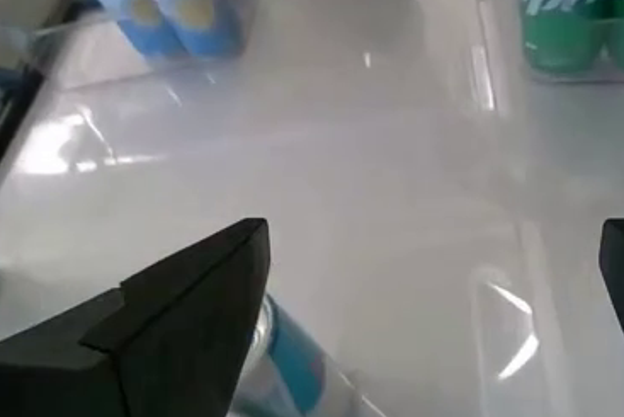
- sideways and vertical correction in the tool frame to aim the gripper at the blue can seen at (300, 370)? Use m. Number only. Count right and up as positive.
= -0.054, -0.127
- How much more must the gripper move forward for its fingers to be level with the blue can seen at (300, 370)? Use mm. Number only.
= 108
